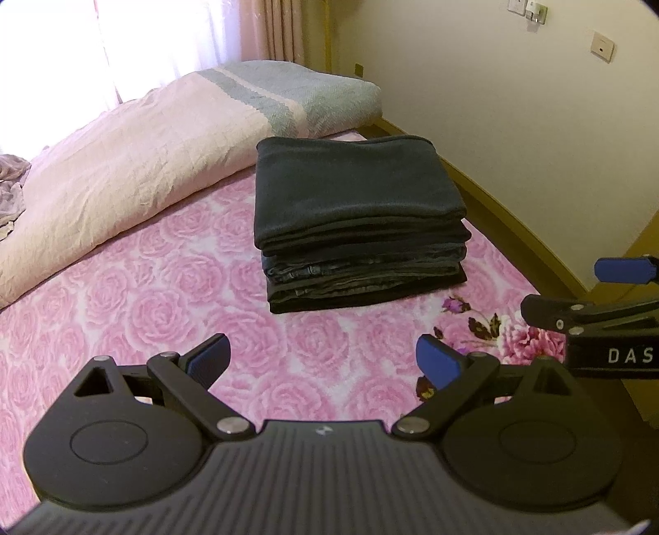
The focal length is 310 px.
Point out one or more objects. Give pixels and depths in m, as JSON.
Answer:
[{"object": "cream wall", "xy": [515, 103], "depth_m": 1.041}, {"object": "pink rose-patterned bed sheet", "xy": [165, 296], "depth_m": 0.538}]

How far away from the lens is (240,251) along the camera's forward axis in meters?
0.607

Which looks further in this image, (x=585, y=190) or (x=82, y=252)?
(x=585, y=190)

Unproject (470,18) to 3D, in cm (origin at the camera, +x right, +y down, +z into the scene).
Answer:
(67.1, -113.2, 96.1)

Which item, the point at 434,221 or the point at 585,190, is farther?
the point at 585,190

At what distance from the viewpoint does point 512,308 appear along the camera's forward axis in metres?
0.506

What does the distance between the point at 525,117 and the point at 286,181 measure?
121.6 centimetres

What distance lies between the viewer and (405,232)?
43.8 centimetres

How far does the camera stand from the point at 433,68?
131.8 centimetres

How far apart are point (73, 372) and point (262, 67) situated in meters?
1.138

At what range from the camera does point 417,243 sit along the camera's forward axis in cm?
45.5

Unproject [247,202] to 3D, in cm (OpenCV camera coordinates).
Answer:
(-17.6, -14.6, 69.9)

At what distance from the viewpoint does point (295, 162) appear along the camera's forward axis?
471mm

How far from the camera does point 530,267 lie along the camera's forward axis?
1.256 metres

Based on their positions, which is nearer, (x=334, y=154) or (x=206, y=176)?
(x=334, y=154)

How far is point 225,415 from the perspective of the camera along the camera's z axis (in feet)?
0.212

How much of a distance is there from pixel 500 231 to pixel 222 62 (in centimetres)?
179.7

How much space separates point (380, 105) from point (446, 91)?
2.535 ft
